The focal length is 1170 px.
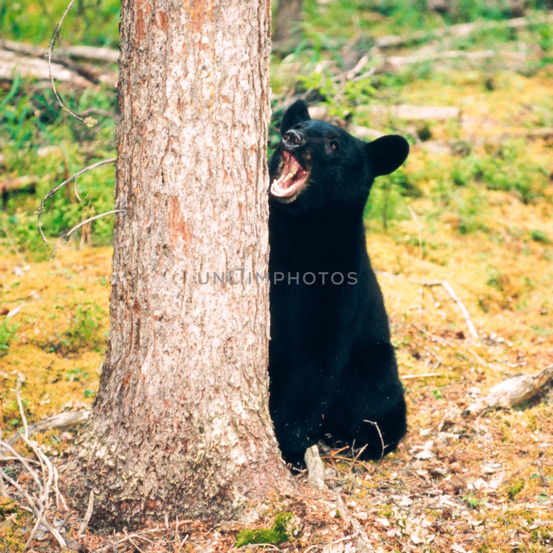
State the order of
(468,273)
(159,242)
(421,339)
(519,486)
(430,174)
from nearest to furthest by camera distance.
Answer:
(159,242)
(519,486)
(421,339)
(468,273)
(430,174)

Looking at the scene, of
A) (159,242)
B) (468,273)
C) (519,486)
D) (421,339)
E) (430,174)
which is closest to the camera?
(159,242)

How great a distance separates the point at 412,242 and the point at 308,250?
461 centimetres

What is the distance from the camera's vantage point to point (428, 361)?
361 inches

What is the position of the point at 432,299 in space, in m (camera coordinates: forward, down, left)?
(10.42, 0.21, -1.39)

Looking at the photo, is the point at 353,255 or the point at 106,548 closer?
the point at 106,548

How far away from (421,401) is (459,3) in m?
14.6

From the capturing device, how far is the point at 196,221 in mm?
4855

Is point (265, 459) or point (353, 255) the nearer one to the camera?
point (265, 459)

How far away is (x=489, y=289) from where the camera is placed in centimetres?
1109

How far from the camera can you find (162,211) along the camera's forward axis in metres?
4.81

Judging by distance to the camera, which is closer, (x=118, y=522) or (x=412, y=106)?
(x=118, y=522)

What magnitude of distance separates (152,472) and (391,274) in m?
6.09

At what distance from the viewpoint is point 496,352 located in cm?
941

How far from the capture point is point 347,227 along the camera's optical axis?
7434mm

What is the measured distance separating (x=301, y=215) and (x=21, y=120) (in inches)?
182

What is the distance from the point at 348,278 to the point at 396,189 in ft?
16.8

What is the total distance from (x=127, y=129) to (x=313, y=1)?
19540mm

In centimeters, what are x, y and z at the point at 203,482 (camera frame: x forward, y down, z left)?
(520, 92, 32)

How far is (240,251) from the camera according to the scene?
200 inches

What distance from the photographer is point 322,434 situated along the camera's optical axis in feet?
25.5

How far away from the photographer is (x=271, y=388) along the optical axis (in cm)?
746

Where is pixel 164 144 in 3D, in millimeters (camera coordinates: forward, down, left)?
(4719, -533, 452)
